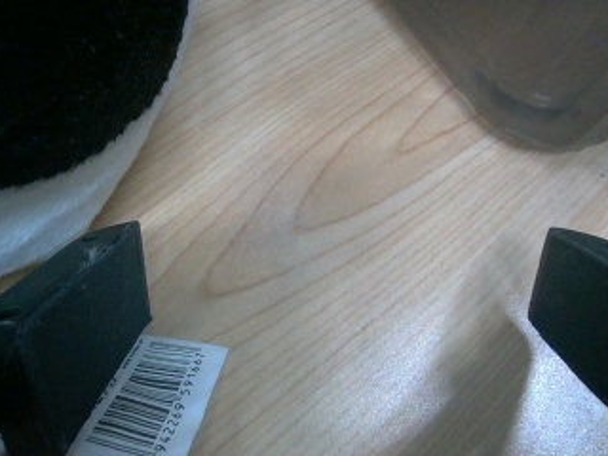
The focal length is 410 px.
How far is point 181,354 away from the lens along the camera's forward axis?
0.09m

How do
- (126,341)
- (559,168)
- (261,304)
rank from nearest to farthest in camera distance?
(126,341)
(261,304)
(559,168)

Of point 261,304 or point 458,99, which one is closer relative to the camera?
point 261,304

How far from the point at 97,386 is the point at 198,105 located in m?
0.09

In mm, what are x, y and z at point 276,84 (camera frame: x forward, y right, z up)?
(130, -9, 45)

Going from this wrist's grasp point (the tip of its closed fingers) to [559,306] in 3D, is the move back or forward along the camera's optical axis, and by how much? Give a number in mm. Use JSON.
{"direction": "back", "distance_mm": 33}

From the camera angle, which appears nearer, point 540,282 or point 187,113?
point 540,282

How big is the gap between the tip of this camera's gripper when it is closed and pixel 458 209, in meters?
0.04

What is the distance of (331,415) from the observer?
0.292 ft

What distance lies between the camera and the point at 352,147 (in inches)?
4.76

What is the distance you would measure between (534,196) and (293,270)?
0.236 ft

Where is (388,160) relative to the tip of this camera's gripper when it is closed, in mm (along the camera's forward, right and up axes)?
(6, 16, 27)

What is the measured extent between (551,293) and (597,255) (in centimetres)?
1.3

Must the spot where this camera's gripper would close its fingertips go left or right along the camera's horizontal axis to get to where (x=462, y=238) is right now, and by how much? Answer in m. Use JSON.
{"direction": "right", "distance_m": 0.034}

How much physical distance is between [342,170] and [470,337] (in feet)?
0.18

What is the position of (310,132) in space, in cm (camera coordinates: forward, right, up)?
(12.2, 0.2, 2.8)

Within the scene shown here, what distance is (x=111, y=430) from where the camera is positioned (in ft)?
0.26

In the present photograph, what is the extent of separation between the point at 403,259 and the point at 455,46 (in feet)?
0.28

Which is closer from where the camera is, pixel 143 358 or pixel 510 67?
pixel 143 358

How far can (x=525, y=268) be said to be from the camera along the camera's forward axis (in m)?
0.11

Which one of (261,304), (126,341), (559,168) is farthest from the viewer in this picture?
(559,168)

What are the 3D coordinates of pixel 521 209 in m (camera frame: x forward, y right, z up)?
(0.115, 0.060, 0.005)

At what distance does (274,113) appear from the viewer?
0.12 meters

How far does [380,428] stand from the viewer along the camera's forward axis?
0.09 meters

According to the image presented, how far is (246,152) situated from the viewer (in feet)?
0.39

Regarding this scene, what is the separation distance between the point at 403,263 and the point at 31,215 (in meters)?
0.08

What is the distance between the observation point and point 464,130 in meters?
0.13
